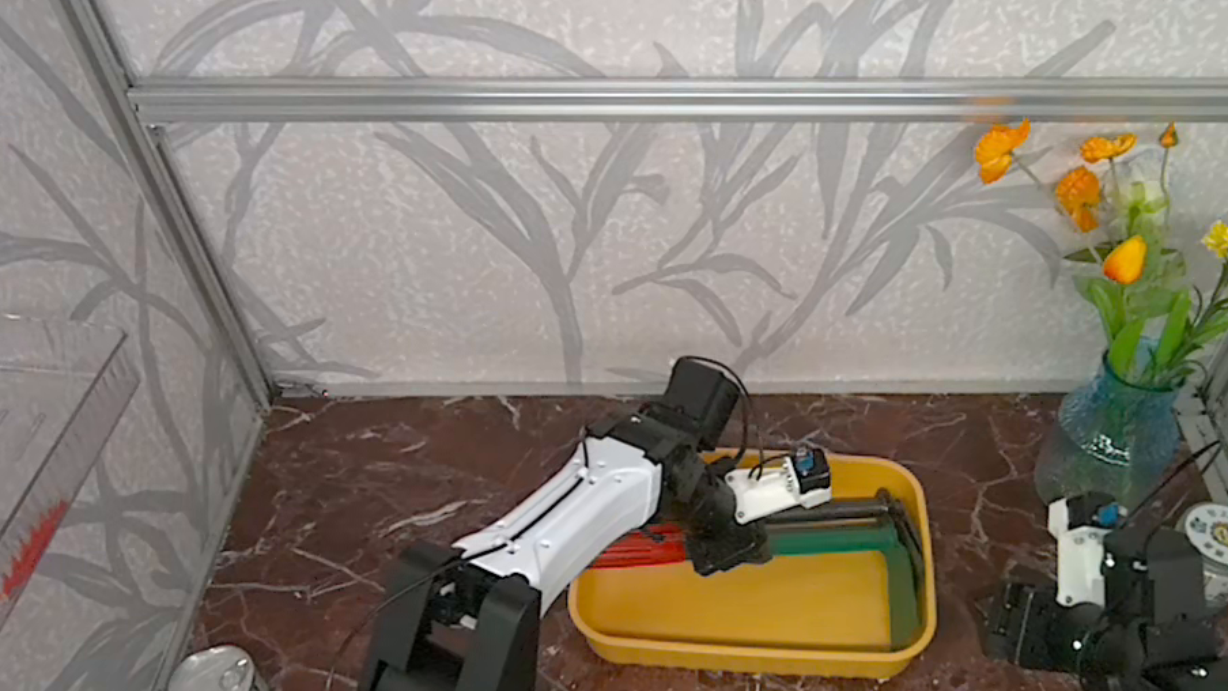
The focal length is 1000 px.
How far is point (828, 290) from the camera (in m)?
1.17
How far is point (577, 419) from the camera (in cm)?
121.6
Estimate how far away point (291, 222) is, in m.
1.09
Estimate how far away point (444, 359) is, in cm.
124.5
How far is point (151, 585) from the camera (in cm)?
104.0
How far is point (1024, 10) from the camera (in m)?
0.92
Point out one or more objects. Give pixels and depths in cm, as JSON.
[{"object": "artificial flower bouquet", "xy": [1156, 314], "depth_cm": 96.5}, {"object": "tin can", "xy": [216, 690], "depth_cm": 91.9}]
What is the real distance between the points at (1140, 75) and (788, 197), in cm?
36.0
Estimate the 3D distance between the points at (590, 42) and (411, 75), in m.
0.18
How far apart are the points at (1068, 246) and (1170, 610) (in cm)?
56.9
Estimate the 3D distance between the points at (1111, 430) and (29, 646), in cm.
103.2
